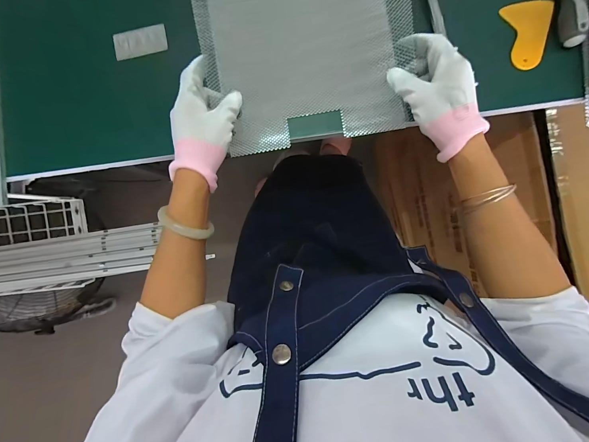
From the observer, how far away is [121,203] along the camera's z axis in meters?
1.10

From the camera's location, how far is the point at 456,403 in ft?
0.63

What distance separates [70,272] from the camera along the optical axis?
0.60 m

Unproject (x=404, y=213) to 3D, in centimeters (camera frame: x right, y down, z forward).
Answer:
(35.9, -2.8, 95.3)

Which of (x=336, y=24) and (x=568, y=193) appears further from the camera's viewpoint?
(x=568, y=193)

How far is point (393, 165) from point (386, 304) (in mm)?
793

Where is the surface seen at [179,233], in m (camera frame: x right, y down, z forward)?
(-0.126, 0.013, 0.308)

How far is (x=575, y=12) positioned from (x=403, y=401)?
0.50 metres

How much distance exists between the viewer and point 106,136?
573 millimetres

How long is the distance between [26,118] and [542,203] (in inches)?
32.70

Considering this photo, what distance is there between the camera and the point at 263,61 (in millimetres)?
474

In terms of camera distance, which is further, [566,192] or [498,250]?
[566,192]

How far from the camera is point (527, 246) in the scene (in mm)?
306

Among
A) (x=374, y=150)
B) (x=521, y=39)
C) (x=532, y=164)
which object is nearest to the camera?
(x=521, y=39)

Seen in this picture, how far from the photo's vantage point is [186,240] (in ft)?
1.03

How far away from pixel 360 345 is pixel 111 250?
1.862ft

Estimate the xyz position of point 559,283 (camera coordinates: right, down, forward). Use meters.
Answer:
(0.268, 0.063, 0.301)

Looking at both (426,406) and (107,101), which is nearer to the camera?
(426,406)

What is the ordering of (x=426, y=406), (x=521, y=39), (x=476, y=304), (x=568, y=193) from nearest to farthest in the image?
(x=426, y=406) < (x=476, y=304) < (x=521, y=39) < (x=568, y=193)

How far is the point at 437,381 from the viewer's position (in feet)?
0.67

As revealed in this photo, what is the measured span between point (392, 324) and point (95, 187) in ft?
3.94

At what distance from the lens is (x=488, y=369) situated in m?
0.21

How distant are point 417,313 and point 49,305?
1.23 metres
